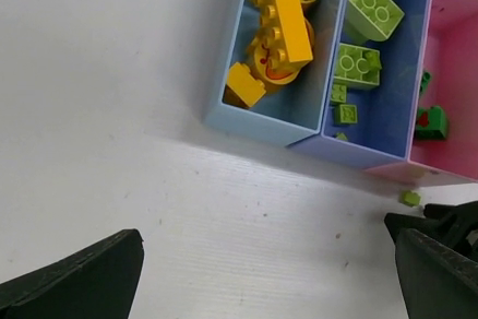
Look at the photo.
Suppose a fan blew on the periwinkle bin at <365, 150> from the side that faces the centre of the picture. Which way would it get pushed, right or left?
right
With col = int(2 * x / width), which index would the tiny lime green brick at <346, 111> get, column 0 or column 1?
column 1
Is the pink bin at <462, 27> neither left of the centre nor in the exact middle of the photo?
yes
